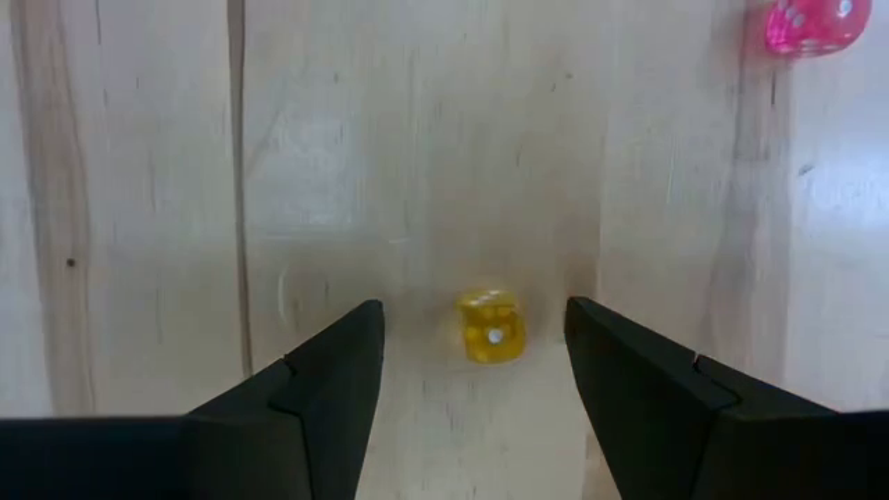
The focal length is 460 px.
Estimate depth: the tiny yellow die @ (488, 327). A rough figure will do. Don't use digits. Answer: Eleven centimetres.
